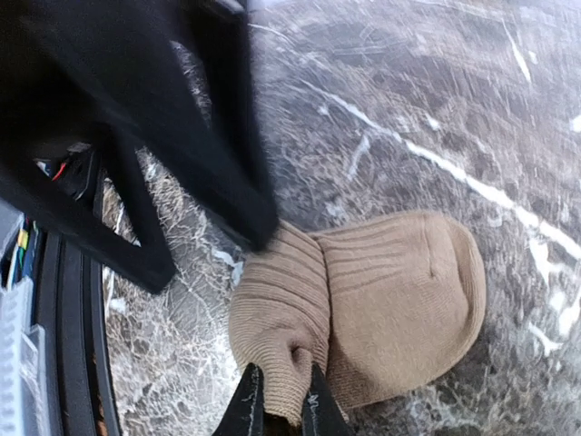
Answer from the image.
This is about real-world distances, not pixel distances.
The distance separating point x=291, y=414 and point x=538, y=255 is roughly 0.118 metres.
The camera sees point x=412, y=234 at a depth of 0.118 metres.
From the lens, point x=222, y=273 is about 0.144 metres away.
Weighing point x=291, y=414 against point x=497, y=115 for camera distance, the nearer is point x=291, y=414.
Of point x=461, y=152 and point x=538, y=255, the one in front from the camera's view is point x=538, y=255.
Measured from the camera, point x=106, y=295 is 0.158 metres away.
